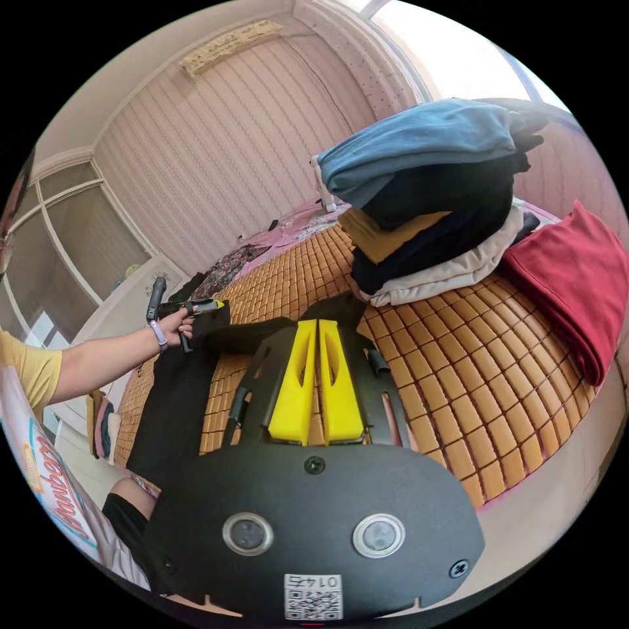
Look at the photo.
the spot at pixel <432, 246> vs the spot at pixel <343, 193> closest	spot at pixel <343, 193>
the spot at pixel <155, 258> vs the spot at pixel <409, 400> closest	spot at pixel <409, 400>
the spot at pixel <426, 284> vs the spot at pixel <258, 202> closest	spot at pixel <426, 284>
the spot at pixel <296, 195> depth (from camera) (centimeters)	134.8
